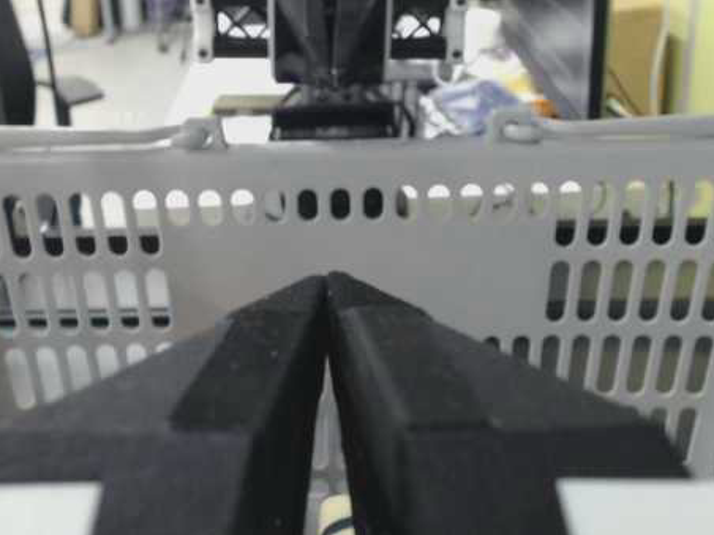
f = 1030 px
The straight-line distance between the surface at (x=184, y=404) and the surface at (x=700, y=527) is 2 inches.
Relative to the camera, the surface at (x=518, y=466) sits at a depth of 3 inches.
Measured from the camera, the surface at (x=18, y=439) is 3 inches away.
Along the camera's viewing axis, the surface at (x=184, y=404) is 4 inches out.
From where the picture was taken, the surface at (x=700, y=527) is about 3 inches away.
